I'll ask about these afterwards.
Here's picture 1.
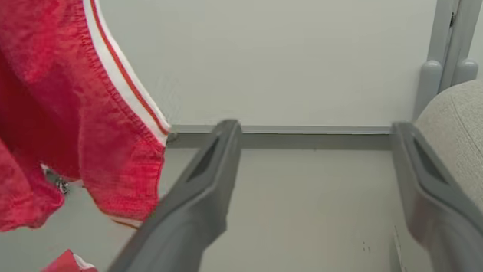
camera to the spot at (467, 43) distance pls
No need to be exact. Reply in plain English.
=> I'd estimate 65cm.
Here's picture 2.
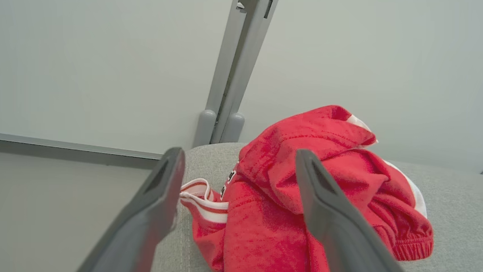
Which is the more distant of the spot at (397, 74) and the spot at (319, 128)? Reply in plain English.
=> The more distant is the spot at (397, 74).
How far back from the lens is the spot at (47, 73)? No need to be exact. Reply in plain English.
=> It's about 57cm away.
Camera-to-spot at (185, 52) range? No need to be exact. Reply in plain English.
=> Close to 59cm.
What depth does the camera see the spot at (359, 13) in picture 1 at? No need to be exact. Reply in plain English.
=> About 66cm.
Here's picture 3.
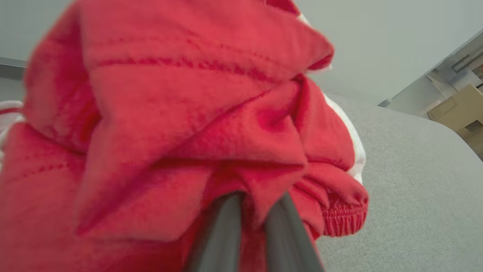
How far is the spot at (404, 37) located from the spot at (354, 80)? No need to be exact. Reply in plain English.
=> I get 18cm.
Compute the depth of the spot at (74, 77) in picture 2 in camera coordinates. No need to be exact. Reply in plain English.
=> Looks like 59cm.
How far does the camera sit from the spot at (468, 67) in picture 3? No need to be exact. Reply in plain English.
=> Approximately 290cm.
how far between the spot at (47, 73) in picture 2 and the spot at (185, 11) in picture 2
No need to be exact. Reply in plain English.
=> Estimated: 32cm.
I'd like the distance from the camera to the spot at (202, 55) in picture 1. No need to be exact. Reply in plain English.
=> It's about 77cm away.
